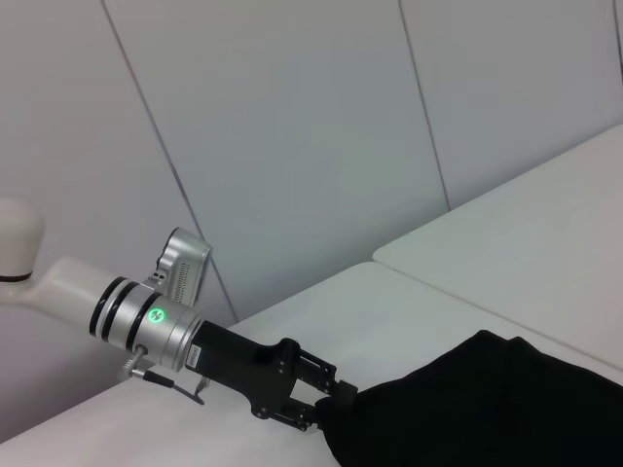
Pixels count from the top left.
- Is the camera closer to the pale panelled wall @ x=292, y=146 than to pixel x=32, y=64?
- No.
- Camera-to-pixel x=112, y=85 range?
- 76.4 cm.
- Measure the straight-line distance from pixel x=588, y=139 to the pale panelled wall @ x=292, y=146.
- 57.8 cm.
- Compute the norm of the vector from pixel x=32, y=64 to pixel x=217, y=420.
- 48.1 cm.
- which is nearer, pixel x=217, y=420 or pixel x=439, y=237
- Pixel x=217, y=420.
- Tell me: pixel x=238, y=182 or pixel x=588, y=139, which is nearer the camera?
- Pixel x=238, y=182.
- How far does pixel x=503, y=341 lie from the point of view of this shot?
- 59.0 cm.
- Find the distance between pixel x=112, y=85 and pixel x=439, y=237.
- 50.2 cm.
